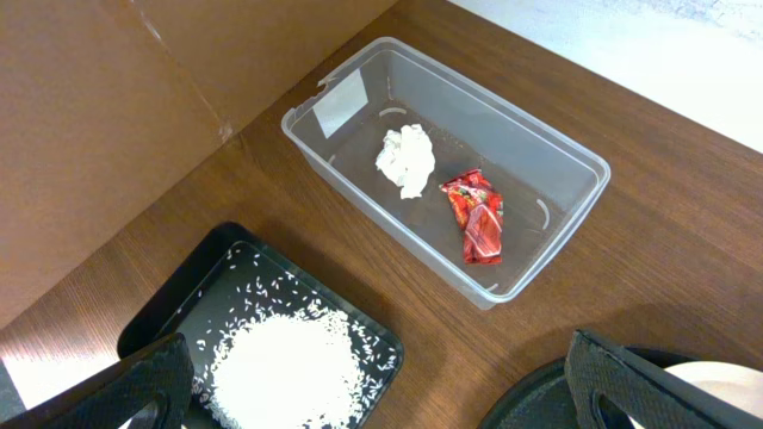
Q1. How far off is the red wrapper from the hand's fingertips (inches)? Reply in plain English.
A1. That's about 14.4 in.

